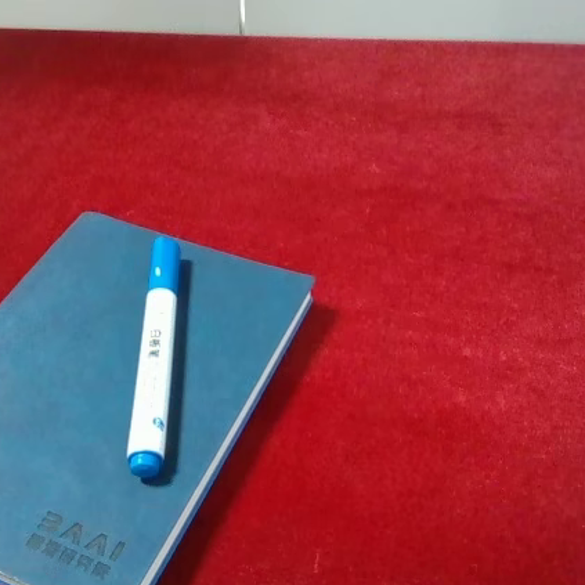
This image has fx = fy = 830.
the pen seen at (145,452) forward offset from fingertips along the gripper's axis - 9in.
the pen horizontal side vs hand - Left.
